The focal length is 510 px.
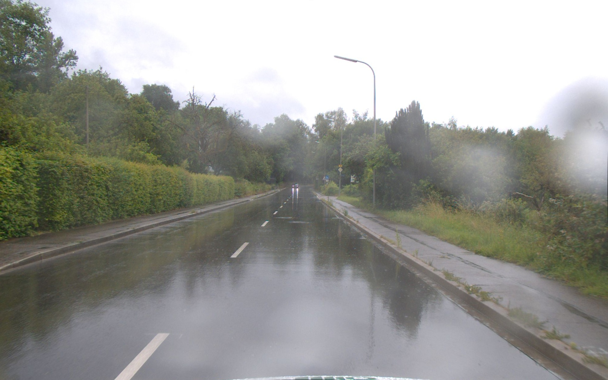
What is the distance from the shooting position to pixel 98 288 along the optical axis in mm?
17464

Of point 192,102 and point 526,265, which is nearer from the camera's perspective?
point 526,265

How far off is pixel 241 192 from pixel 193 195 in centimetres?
2538

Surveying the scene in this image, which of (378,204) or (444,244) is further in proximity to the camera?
(378,204)

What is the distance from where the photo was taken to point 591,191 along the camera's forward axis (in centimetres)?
973

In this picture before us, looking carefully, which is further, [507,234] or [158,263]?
[158,263]

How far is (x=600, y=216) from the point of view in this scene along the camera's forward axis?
8651 millimetres

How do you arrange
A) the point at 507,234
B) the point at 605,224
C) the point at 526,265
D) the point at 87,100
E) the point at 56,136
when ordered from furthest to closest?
the point at 87,100 > the point at 56,136 > the point at 507,234 > the point at 526,265 > the point at 605,224

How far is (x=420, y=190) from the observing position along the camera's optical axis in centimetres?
2554

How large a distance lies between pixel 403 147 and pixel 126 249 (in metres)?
14.0

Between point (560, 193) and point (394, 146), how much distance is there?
47.6 ft

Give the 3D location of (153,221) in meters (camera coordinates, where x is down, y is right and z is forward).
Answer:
(1.25, -5.86, 19.23)

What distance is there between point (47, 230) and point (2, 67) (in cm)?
453

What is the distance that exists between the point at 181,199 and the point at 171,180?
111 inches

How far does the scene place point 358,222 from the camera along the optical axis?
20.9 meters

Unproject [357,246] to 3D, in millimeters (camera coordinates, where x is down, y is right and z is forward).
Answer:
(4728, 4052, 42428)

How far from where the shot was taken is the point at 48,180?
1446cm

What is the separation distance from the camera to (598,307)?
6079mm

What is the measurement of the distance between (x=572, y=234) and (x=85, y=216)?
14.1 metres

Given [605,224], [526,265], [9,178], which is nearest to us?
[605,224]

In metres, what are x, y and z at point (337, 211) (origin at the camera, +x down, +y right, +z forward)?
(1.43, 1.77, 31.33)

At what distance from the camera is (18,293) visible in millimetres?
12368

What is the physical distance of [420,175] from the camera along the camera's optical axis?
86.1 feet
